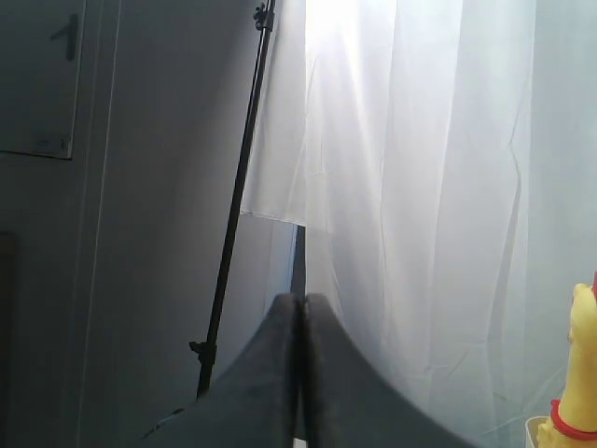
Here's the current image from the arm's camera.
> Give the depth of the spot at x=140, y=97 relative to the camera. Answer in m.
1.34 meters
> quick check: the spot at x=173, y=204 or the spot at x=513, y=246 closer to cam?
the spot at x=513, y=246
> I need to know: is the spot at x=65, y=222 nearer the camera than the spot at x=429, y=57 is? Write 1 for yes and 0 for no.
0
